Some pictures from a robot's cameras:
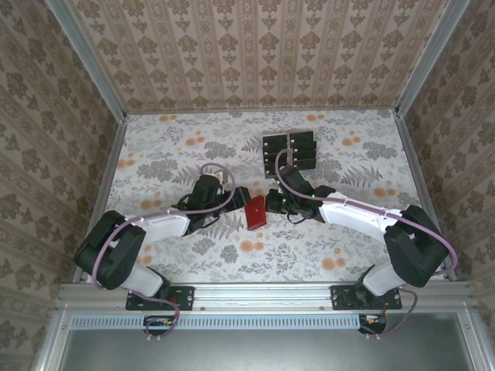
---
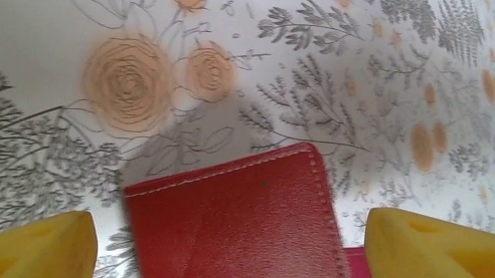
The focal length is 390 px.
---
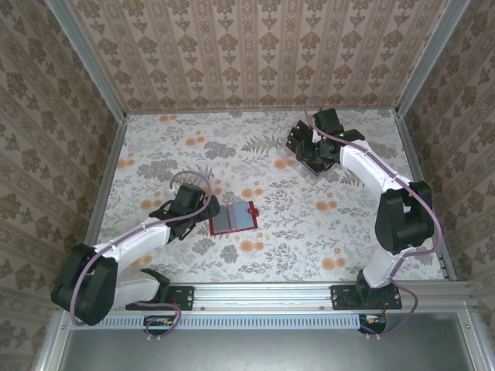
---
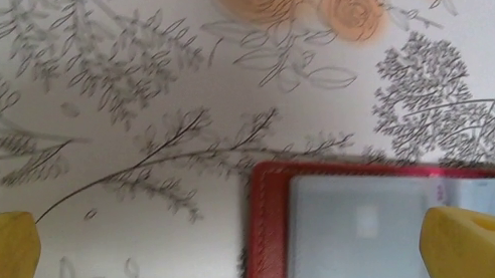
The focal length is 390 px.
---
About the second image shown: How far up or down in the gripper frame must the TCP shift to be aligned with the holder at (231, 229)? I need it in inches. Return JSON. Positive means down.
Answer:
{"down_in": 1.5}
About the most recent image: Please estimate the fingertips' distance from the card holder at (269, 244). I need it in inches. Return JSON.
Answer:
{"estimate_in": 2.0}
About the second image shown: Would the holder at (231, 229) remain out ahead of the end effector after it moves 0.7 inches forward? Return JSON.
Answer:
{"estimate": true}
